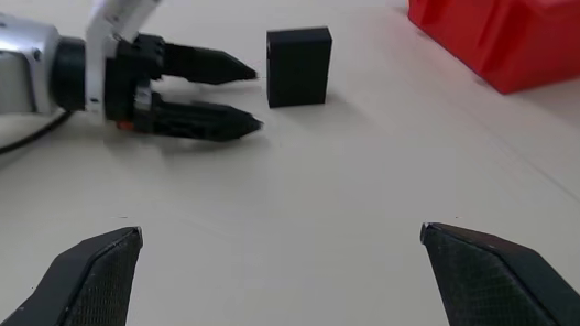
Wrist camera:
**What does the box measure across in cm? A rough figure will do.**
5

